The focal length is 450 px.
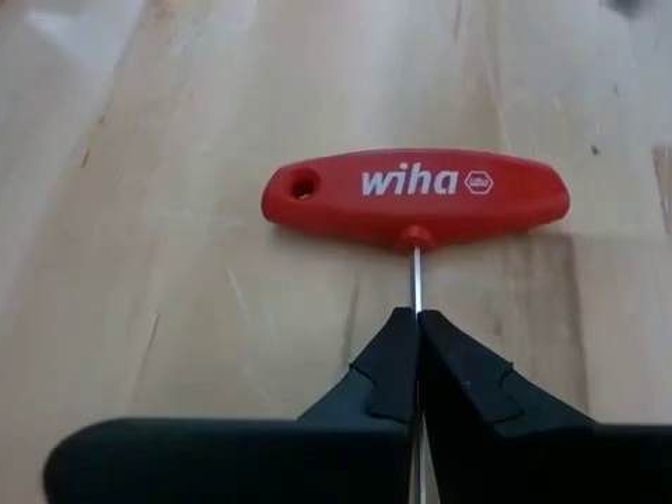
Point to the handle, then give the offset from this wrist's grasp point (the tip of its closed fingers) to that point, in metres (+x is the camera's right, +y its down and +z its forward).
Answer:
(342, 189), offset (-0.018, -0.035, -0.005)

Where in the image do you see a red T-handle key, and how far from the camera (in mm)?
(412, 196), 100 mm

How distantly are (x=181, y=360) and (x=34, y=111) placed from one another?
0.084 meters

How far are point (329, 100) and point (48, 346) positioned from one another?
0.087 m

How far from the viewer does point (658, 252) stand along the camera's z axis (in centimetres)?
9.4

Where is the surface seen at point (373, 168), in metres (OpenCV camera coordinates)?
(0.009, -0.019, 0.104)

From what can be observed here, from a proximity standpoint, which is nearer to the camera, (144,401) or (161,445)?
(161,445)

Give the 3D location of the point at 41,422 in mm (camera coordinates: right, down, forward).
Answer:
(-58, 34, 94)

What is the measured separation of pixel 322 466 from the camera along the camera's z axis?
35 mm

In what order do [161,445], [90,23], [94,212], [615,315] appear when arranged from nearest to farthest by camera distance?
[161,445]
[615,315]
[94,212]
[90,23]

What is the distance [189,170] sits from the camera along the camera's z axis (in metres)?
0.115

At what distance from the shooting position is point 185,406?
9.3 centimetres

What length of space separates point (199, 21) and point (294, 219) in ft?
0.246

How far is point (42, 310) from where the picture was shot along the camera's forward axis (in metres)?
0.104

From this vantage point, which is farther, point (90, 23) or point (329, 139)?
point (90, 23)

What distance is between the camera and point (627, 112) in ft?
0.363

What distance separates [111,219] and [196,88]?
0.042 meters

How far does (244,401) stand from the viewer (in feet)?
0.303

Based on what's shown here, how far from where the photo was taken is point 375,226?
0.100 m
